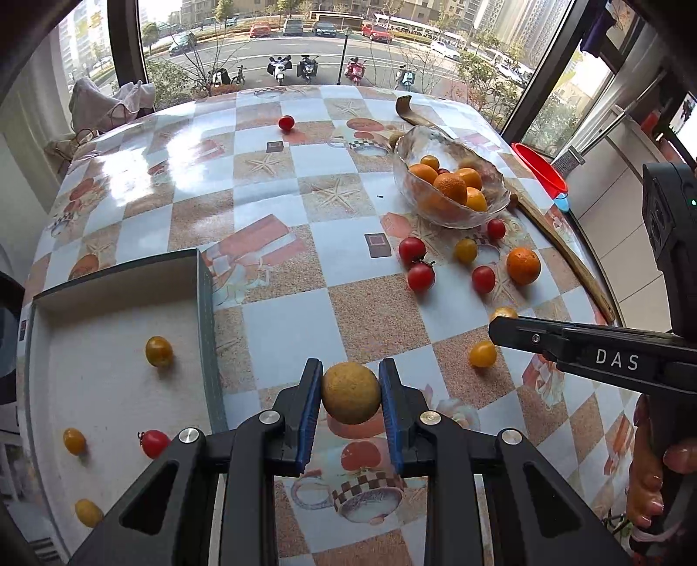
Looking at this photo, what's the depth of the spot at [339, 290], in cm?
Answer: I'd say 20.7 centimetres.
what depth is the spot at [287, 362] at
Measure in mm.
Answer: Looks like 178 millimetres.
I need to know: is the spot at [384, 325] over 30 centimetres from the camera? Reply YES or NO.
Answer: NO.
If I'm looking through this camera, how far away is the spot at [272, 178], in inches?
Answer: The camera is 9.8 inches from the spot at [272, 178].
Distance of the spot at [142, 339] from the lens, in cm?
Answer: Around 16.0 centimetres.
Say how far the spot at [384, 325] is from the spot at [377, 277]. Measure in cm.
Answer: Close to 4.1 centimetres.
